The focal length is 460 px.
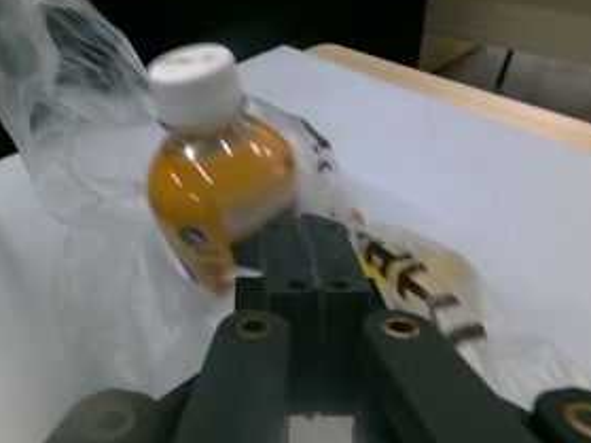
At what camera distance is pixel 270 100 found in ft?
1.665

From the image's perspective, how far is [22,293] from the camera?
0.320 meters

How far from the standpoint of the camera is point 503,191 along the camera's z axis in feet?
1.114

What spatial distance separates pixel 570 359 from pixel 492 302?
0.148 feet

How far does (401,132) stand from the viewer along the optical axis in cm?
41.8

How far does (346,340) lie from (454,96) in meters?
0.460

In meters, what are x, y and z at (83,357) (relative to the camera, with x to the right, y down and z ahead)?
(-0.130, 0.083, 0.270)

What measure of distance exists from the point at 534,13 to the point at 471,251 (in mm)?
1408

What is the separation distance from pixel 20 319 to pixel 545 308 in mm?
330

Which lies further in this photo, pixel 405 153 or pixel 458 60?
pixel 458 60

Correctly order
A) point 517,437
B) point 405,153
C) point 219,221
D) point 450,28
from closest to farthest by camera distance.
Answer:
point 517,437 < point 219,221 < point 405,153 < point 450,28

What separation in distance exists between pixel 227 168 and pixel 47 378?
199 millimetres

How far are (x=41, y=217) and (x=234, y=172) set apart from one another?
12.39 inches

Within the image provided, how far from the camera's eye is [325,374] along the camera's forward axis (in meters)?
0.082

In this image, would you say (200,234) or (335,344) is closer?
(335,344)

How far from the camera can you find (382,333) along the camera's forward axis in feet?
0.233

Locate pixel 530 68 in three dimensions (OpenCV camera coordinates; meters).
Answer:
(0.970, -0.633, 1.994)

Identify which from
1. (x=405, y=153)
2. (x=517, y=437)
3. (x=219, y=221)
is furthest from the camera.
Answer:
(x=405, y=153)

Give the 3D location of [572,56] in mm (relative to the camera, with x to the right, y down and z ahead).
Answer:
(793, -475, 1391)

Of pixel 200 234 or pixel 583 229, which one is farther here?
pixel 583 229

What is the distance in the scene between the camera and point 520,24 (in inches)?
57.46

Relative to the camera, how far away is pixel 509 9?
1.464 meters

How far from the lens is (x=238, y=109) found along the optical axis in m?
0.158
